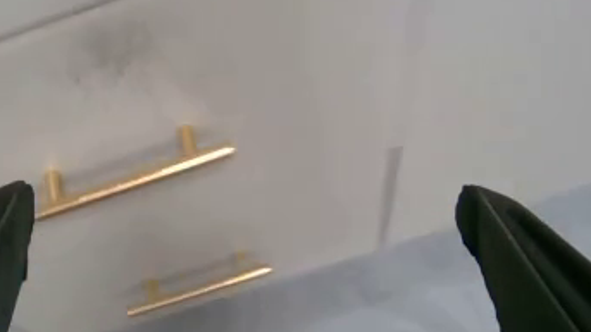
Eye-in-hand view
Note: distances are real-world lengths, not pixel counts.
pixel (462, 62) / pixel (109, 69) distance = 0.266 m
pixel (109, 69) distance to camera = 0.324 m
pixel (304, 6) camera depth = 0.349 m
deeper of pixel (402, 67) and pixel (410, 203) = Pixel (410, 203)
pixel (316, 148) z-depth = 0.473 m
